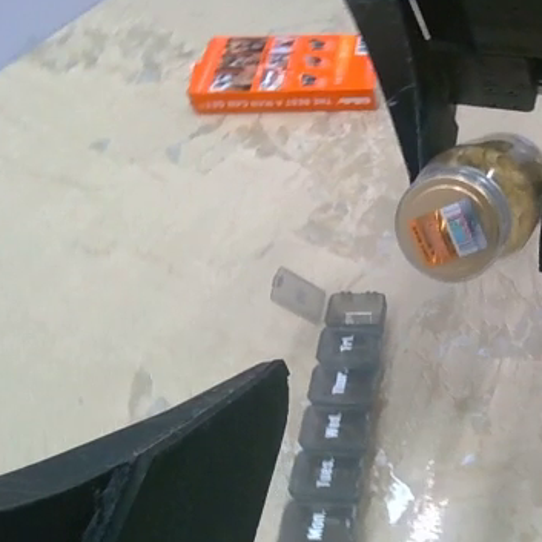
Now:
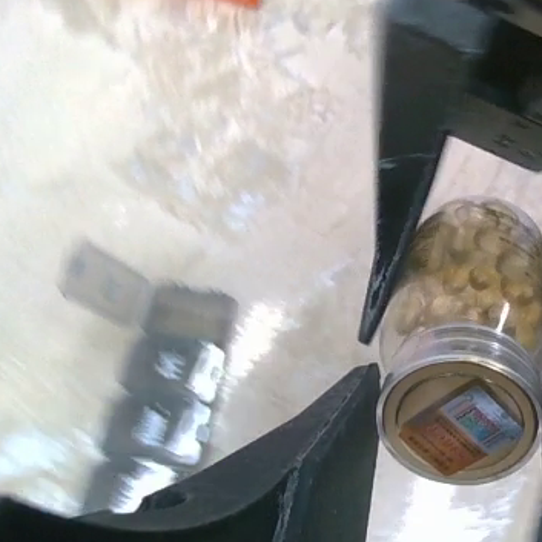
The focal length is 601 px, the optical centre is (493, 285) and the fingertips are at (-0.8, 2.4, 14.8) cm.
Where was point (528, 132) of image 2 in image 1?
[492, 67]
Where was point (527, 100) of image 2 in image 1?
[472, 39]
